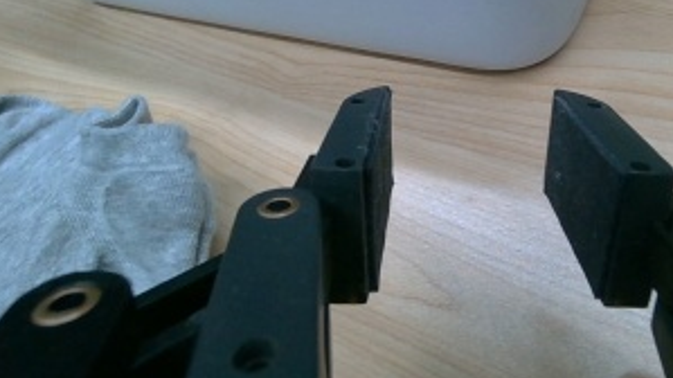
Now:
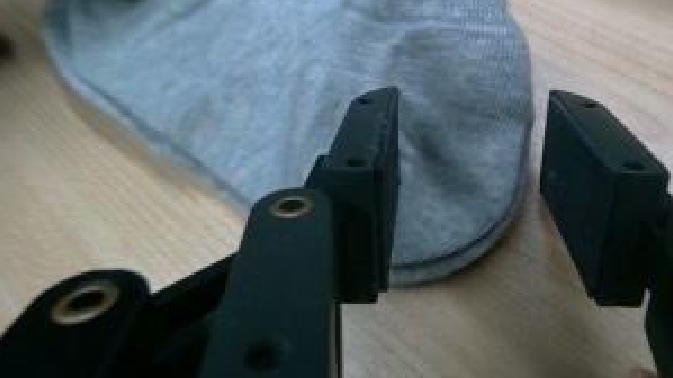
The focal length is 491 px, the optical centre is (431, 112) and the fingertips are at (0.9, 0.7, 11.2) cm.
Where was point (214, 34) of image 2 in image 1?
out of view
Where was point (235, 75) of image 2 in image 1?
out of view
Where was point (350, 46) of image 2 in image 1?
[81, 192]
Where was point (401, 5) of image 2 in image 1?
[110, 158]
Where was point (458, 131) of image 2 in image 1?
[149, 243]
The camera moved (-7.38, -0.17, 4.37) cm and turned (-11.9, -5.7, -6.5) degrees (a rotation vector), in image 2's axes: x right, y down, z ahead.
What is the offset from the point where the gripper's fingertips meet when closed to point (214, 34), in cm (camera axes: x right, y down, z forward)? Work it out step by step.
Same point in image 1: out of view, so can't triangulate
Depth ≈ 14.3 cm
Right of the camera = (x - centre x) × depth / focal length = (214 - 431) × 14.3 / 491 = -6.3 cm
Down from the camera = (y - centre y) × depth / focal length = (34 - 112) × 14.3 / 491 = -2.3 cm
From the fingertips = (right, down, depth) - fingertips = (-6.3, -2.3, 14.3) - (0.9, 0.7, 11.2) = (-7.2, -3.0, 3.1) cm
Between the fingers? no
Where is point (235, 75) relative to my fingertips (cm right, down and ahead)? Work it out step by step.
Same point in image 1: out of view, so can't triangulate
Depth ≈ 12.9 cm
Right of the camera = (x - centre x) × depth / focal length = (235 - 431) × 12.9 / 491 = -5.1 cm
Down from the camera = (y - centre y) × depth / focal length = (75 - 112) × 12.9 / 491 = -1.0 cm
From the fingertips = (right, down, depth) - fingertips = (-5.1, -1.0, 12.9) - (0.9, 0.7, 11.2) = (-6.0, -1.7, 1.7) cm
Between the fingers? no
